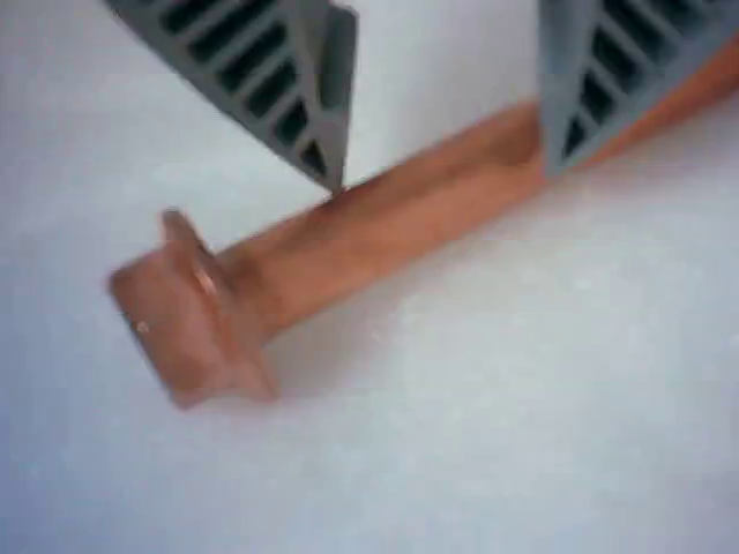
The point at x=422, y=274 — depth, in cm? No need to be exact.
13
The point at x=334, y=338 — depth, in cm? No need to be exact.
13
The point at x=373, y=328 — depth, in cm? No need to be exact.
13
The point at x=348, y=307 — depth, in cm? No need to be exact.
13
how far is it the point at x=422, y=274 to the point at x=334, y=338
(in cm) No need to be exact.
3
